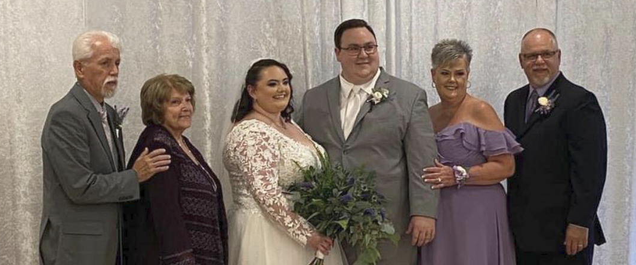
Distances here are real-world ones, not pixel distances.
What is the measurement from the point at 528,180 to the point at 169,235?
168 cm

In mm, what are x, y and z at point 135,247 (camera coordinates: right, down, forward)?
(-719, 454, 2934)

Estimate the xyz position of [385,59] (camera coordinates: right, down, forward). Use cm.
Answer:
(37, -40, 410)

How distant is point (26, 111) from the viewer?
3300 mm

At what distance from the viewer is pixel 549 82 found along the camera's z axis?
3.54 m

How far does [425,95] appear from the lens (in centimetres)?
346

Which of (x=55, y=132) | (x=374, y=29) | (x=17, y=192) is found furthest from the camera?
(x=374, y=29)

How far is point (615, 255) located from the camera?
14.5ft

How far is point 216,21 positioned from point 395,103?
100cm

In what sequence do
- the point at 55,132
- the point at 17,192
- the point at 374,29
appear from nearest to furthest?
the point at 55,132 → the point at 17,192 → the point at 374,29

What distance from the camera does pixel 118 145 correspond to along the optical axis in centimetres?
305

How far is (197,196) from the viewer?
9.73 feet

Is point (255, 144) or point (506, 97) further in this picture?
point (506, 97)

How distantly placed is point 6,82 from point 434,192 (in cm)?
194

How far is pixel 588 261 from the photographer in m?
3.46

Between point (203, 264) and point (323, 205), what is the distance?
0.54 meters

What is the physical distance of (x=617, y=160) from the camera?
4381mm

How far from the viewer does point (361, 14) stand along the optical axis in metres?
4.05

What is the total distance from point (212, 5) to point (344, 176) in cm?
117

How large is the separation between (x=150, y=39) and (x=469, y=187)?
1659 mm

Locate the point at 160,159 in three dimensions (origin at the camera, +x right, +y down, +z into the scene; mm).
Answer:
(-605, 104, 2870)

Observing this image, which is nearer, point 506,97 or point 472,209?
point 472,209

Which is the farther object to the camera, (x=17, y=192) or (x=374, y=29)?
(x=374, y=29)
